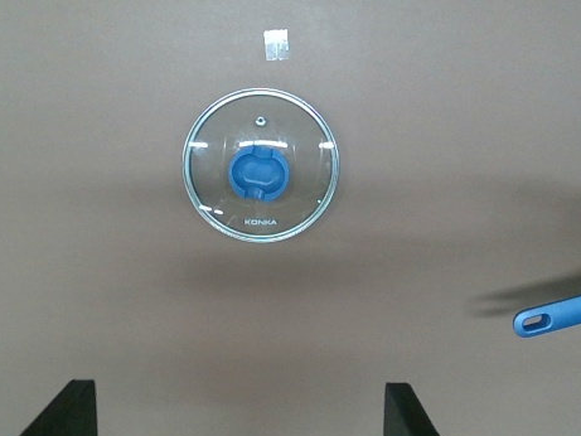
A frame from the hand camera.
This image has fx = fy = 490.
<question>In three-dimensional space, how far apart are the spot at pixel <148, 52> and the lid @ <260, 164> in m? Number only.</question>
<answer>0.168</answer>
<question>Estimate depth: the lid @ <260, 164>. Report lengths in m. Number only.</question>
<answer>0.485</answer>
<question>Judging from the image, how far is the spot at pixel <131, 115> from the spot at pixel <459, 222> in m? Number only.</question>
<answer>0.381</answer>
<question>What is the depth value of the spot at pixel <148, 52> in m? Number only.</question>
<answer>0.498</answer>
